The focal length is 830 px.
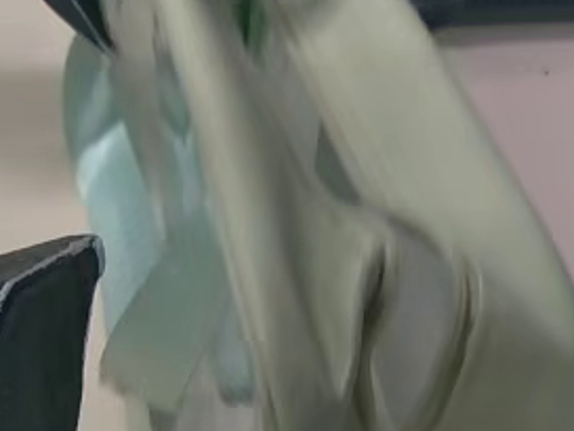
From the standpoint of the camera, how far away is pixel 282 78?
20.4cm

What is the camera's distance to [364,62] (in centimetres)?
20.3

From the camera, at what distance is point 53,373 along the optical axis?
0.086m

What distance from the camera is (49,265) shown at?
87 millimetres

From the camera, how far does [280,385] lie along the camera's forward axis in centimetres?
12.5

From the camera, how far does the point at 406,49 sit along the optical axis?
0.673ft

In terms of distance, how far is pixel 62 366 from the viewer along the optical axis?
0.291 feet

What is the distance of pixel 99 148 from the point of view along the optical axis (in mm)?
279
